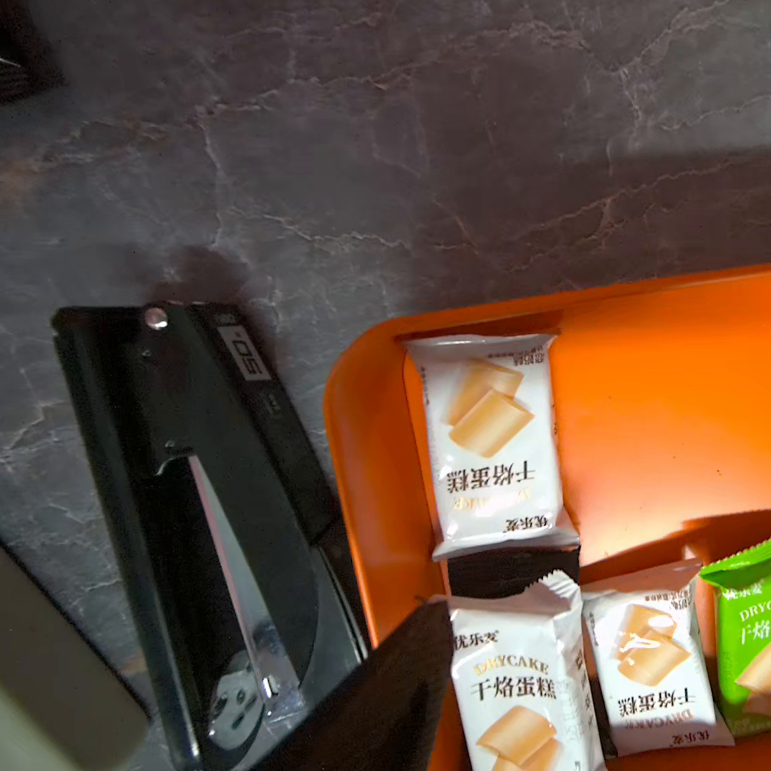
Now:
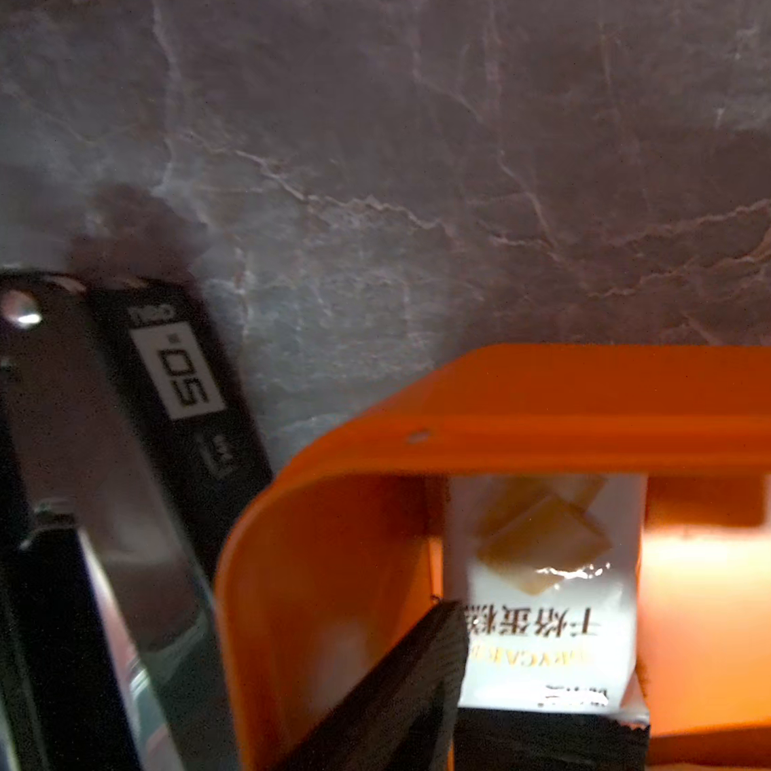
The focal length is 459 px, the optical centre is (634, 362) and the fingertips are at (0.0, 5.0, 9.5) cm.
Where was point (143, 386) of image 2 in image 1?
[229, 358]
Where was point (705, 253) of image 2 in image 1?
[567, 237]
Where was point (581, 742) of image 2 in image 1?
[535, 559]
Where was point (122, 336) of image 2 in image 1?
[214, 329]
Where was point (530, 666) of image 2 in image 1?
[494, 507]
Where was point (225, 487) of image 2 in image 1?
[280, 424]
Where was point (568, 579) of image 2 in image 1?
[509, 444]
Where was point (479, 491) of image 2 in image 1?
[446, 395]
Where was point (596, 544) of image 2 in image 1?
[524, 416]
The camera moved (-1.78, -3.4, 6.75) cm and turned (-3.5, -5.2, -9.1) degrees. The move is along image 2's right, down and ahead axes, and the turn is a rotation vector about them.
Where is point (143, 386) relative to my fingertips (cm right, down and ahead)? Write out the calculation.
In image 1: (229, 358)
Lens distortion: small
Without the rotation = (229, 358) rotated by (3.5, 5.2, 9.1) degrees = (303, 274)
Disparity in x = 303 - 143 = 160 px
Pixels from centre = 303 - 634 = -331 px
Depth = (focal length * move right - pixels from centre * move ahead) / disparity = (459 * (-1.78) - (-331) * 6.75) / 160 = (-817.02 - (-2234.25)) / 160 = 1417.23 / 160 = 8.9 cm
Right of the camera = (x - centre x) * depth / focal length = (143 - 634) * 8.9 / 459 = -9.5 cm
Down from the camera = (y - centre y) * depth / focal length = (386 - 362) * 8.9 / 459 = 0.5 cm
From the fingertips = (right, down, depth) - fingertips = (-9.5, 0.5, 8.9) - (0.0, 5.0, 9.5) = (-9.5, -4.5, -0.6) cm
If I closed now, would that point be between the fingertips? no
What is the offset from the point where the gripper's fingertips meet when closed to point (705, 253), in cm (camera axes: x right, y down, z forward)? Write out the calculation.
In image 1: (567, 237)
Lens distortion: small
Without the rotation = (567, 237) rotated by (3.5, 5.2, 9.1) degrees = (631, 202)
Disparity in x = 631 - 705 = -74 px
Pixels from centre = 631 - 634 = -3 px
Depth = (focal length * move right - pixels from centre * move ahead) / disparity = (459 * (-1.78) - (-3) * 6.75) / (-74) = (-817.02 - (-20.25)) / (-74) = -796.77 / (-74) = 10.8 cm
Right of the camera: about 1.7 cm
Down from the camera: about -2.4 cm
From the fingertips = (right, down, depth) - fingertips = (1.7, -2.4, 10.8) - (0.0, 5.0, 9.5) = (1.7, -7.4, 1.3) cm
If I closed now, would that point be between the fingertips? no
